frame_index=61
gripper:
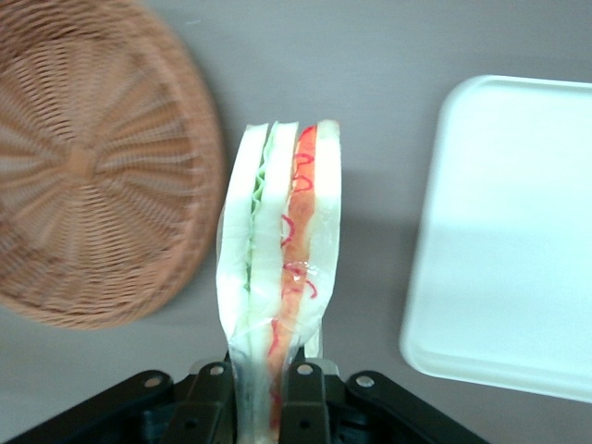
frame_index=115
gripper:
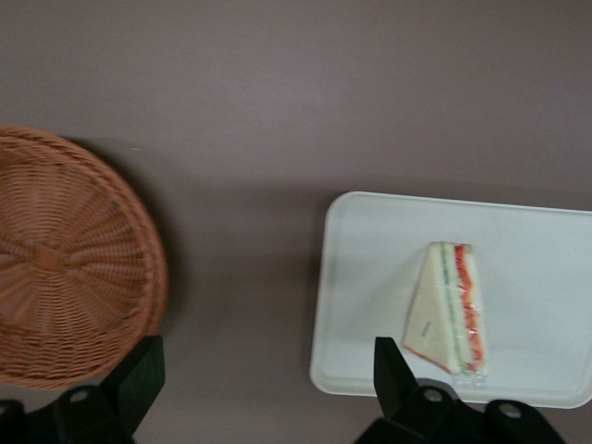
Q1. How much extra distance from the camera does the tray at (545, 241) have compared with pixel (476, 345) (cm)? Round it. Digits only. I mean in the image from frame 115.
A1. 7

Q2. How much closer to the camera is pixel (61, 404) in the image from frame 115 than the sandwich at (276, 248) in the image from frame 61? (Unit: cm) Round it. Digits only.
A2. 4

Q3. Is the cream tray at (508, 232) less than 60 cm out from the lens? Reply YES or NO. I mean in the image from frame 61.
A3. YES

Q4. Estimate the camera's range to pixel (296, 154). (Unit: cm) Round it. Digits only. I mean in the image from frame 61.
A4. 17

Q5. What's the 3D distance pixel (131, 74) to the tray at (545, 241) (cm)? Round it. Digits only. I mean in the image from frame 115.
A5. 51

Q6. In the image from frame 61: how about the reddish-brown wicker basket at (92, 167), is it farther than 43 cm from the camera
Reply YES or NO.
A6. NO

